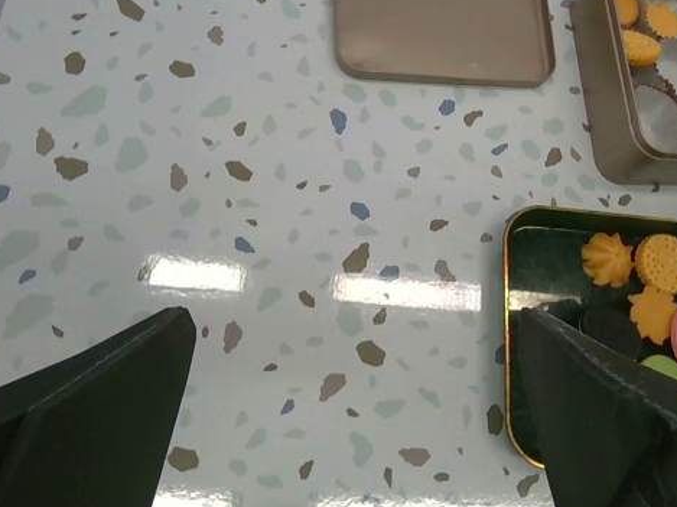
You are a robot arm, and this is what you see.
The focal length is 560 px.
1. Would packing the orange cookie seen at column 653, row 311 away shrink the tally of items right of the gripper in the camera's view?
Yes.
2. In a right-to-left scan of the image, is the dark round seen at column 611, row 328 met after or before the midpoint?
Before.
